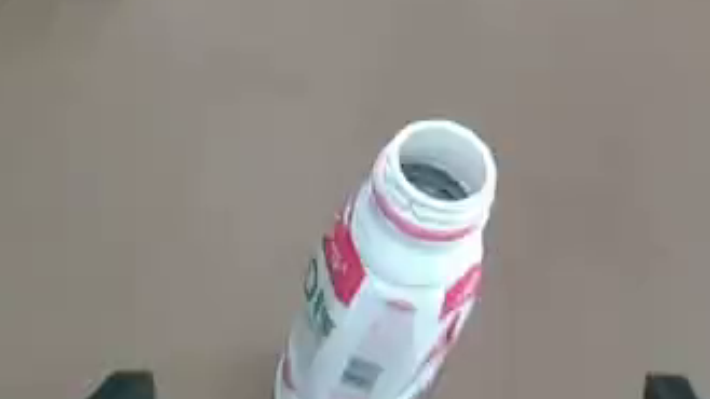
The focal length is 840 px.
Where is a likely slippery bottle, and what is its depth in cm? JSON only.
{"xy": [391, 281], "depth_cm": 28.2}
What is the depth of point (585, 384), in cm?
45.3
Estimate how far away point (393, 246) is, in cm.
27.4
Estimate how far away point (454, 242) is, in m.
0.275
